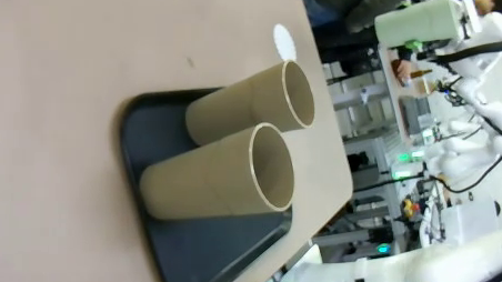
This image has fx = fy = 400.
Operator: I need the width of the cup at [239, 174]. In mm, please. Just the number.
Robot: 67
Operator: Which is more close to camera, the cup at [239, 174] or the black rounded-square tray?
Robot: cup
